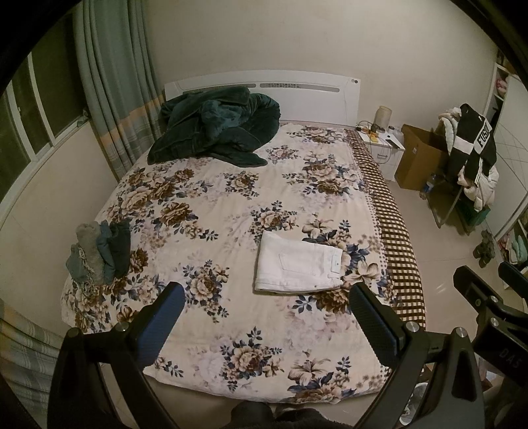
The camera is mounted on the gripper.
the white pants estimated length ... 32 cm.
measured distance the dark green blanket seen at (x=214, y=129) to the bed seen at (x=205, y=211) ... 55 cm.
